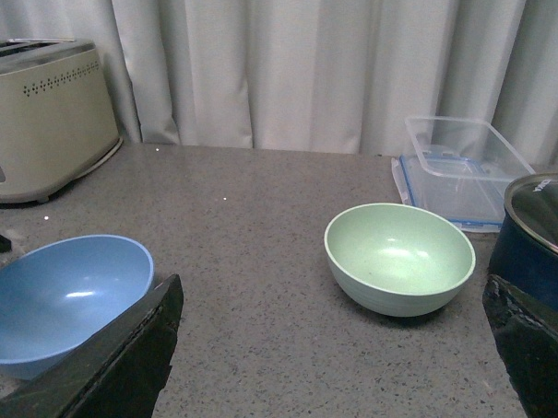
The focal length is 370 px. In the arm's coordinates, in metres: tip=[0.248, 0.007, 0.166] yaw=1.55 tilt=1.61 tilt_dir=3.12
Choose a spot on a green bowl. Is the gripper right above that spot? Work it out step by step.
Green bowl: at (399, 257)
Going straight down, the gripper lands: below the image
Offset right in the image: about 0.101 m
Offset up in the image: about 0.244 m
Image right, in the arm's axes = (cos(yaw), sin(yaw)) = (cos(1.55), sin(1.55)) = (0.021, 1.000)
Image up, in the arm's axes = (-sin(yaw), cos(yaw)) = (-1.000, 0.021)
Move = offset right * image right + offset up * image up = 0.101 * (0.021, 1.000) + 0.244 * (-1.000, 0.021) = (-0.242, 0.106) m
Target = tip + move = (0.248, 0.007) + (-0.242, 0.106) = (0.006, 0.113) m
Length of the move = sqrt((-0.242)^2 + 0.106^2) = 0.264 m
Lined up (within 0.02 m)? 0.264 >= 0.02, so no
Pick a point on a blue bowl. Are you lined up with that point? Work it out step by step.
Blue bowl: at (69, 295)
Going straight down, the gripper lands: below the image
Offset right in the image: about -0.228 m
Offset up in the image: about 0.188 m
Image right, in the arm's axes = (cos(yaw), sin(yaw)) = (cos(1.55), sin(1.55)) = (0.021, 1.000)
Image up, in the arm's axes = (-sin(yaw), cos(yaw)) = (-1.000, 0.021)
Move = offset right * image right + offset up * image up = -0.228 * (0.021, 1.000) + 0.188 * (-1.000, 0.021) = (-0.193, -0.224) m
Target = tip + move = (0.248, 0.007) + (-0.193, -0.224) = (0.055, -0.217) m
Length of the move = sqrt((-0.193)^2 + (-0.224)^2) = 0.296 m
Lined up (within 0.02 m)? 0.296 >= 0.02, so no
